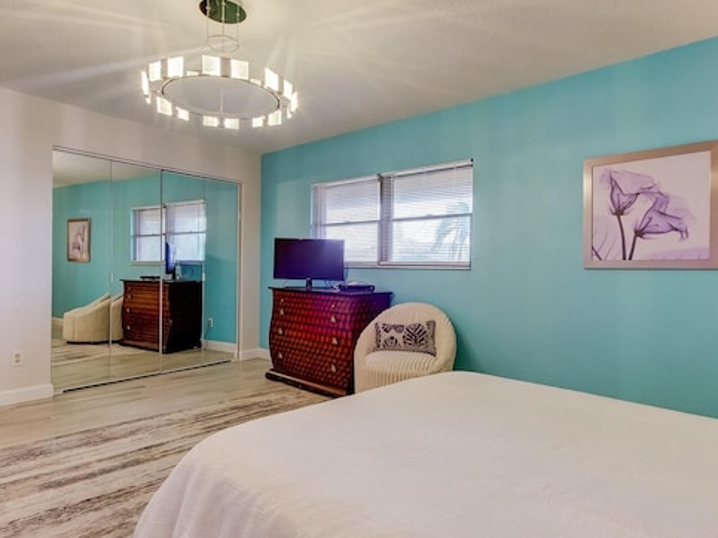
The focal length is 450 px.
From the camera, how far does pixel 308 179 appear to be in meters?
5.13

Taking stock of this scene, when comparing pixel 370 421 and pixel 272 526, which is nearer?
pixel 272 526

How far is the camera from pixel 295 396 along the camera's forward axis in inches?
159

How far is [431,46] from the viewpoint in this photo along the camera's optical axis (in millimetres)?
2823

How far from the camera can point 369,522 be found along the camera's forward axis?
3.13 feet

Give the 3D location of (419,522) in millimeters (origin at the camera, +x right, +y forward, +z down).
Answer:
(129, 944, 529)

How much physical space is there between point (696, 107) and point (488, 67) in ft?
4.29

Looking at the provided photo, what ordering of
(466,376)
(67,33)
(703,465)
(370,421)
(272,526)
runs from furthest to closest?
(67,33)
(466,376)
(370,421)
(703,465)
(272,526)

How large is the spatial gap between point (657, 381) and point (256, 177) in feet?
15.4

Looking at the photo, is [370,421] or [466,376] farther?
[466,376]

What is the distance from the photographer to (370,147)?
4.52 metres

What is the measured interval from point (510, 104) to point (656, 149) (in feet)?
3.70

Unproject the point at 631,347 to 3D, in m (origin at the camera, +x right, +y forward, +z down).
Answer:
(1.80, 2.92, 0.51)

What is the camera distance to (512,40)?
2729mm

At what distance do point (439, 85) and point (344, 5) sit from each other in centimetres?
126

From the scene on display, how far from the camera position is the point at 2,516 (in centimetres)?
209

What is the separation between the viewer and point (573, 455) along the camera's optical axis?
1.31 meters

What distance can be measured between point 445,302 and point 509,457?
2.67 metres

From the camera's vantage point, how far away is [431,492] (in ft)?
3.53

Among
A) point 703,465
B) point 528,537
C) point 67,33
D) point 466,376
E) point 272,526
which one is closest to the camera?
point 528,537

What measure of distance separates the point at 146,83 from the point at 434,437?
224 centimetres

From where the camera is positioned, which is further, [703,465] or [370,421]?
[370,421]

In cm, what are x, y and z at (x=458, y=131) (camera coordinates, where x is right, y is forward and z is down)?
(86, 384, -119)
